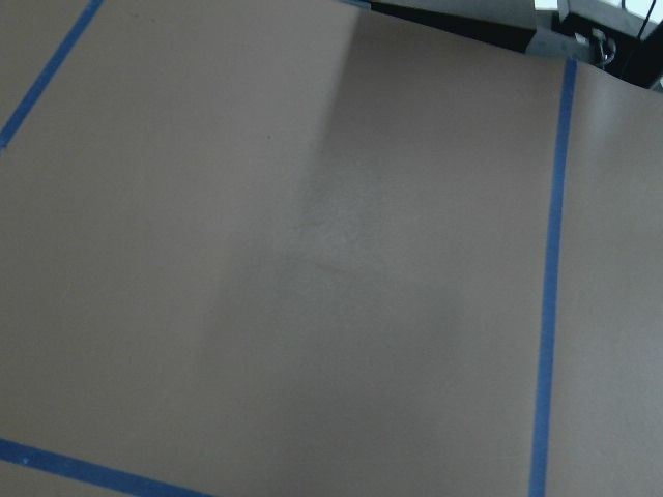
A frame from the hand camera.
distance camera the surface at (510, 110)
Tell me briefly.

About 40.3 cm from the camera.

Give the depth of the surface at (10, 307) relative to the camera. Tell me briefly.

Somewhere near 29.1 cm.

Between the surface at (153, 397) and the surface at (466, 177), which is nearer the lens? Answer in a sentence.

It's the surface at (153, 397).

In this picture, how far from the camera is the surface at (234, 360)? Answer in a sentence.

It's 29.6 cm away.

which of the surface at (611, 111) and the surface at (592, 265) does the camera see from farther away
Answer in a sentence.

The surface at (611, 111) is further.

Please give distance of the surface at (10, 307) from the surface at (234, 360). Tell me briefly.

14.0 cm or so.

